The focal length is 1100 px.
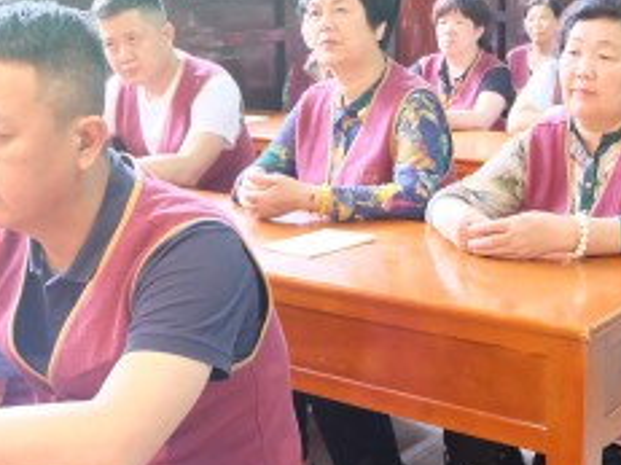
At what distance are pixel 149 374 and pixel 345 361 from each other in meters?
0.79

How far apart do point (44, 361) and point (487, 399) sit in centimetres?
69

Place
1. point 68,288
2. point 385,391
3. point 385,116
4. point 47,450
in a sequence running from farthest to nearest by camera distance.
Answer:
point 385,116 > point 385,391 > point 68,288 > point 47,450

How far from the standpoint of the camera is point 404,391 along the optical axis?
1.72 m

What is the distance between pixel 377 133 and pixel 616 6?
1.90ft

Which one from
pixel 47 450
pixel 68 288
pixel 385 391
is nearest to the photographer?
pixel 47 450

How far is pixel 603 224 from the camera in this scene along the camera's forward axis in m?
1.85

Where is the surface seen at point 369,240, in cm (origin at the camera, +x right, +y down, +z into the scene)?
(11, 1, 206)

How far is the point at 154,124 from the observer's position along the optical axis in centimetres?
304

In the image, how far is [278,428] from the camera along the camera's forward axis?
125cm

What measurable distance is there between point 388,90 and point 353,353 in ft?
2.56

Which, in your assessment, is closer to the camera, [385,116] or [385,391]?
[385,391]

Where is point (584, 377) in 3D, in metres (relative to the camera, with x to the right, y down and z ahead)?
(0.37, 0.20, 1.49)

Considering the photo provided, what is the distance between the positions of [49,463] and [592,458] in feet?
2.80

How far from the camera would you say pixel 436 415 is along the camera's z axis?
5.54ft

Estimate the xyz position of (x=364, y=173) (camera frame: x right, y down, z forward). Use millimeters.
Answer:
(116, -127, 2364)

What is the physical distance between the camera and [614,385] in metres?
1.59

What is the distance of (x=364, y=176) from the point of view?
2.36 m

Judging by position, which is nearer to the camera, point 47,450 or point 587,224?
point 47,450

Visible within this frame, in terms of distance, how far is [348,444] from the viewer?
2.45 metres

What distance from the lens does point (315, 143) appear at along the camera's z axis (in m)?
2.48

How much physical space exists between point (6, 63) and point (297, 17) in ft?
12.0
